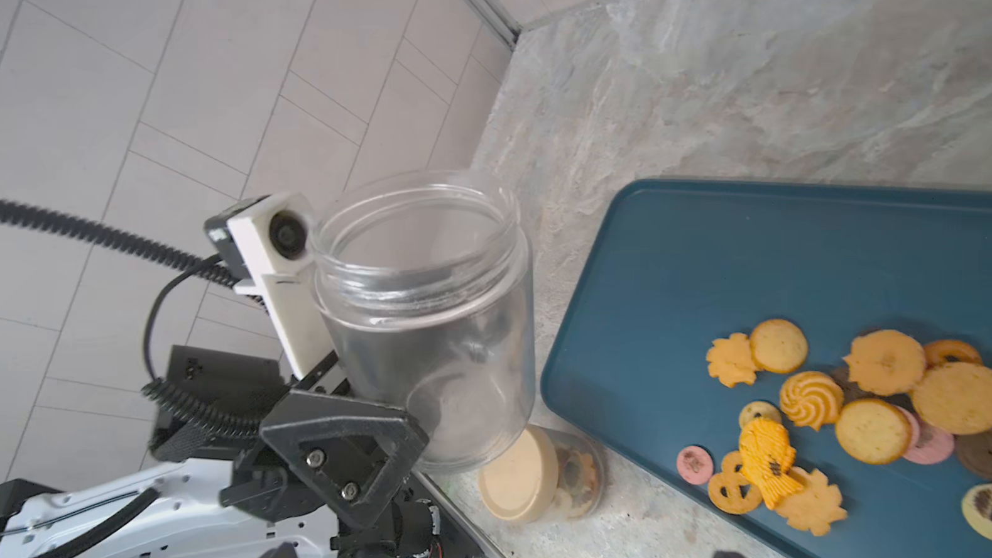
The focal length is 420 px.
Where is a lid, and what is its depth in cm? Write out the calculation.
Position in the image: (517, 482)
Endpoints: (491, 511), (554, 450)
Apparent size = √((554 - 491)² + (511 - 450)²) = 88 px
Real size ≈ 8.3 cm
Depth = focal length · real size / apparent size = 420 · 8.3 / 88 = 39.6 cm
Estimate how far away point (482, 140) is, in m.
0.77
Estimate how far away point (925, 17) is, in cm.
34.8
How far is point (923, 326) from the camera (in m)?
0.30
